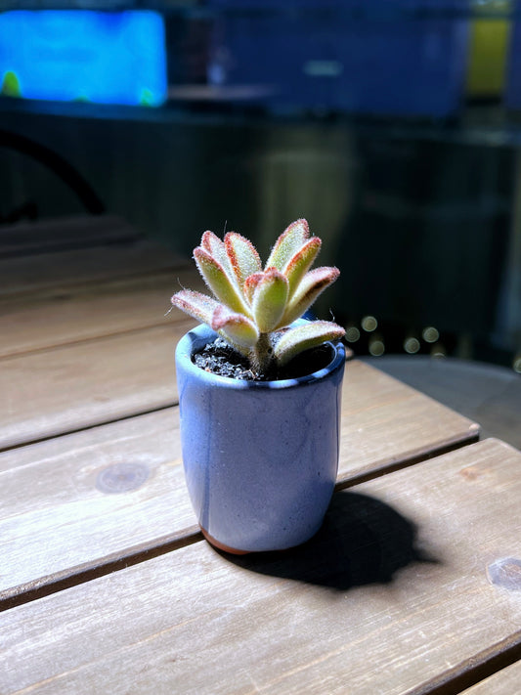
1. Any idea how wide the succulent plant near 261,296 is, in cm? Return JSON.
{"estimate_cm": 6.2}
2. Any idea how wide the blue ceramic pot near 258,451 is, in cm? Return JSON.
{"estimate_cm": 5.9}
3. Give me a length estimate for the glazed pot rim near 242,384. (in cm) Return JSON.
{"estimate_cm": 6.3}
4. Length of the blue ceramic pot near 258,451, in cm? Return JSON.
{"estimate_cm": 8.7}
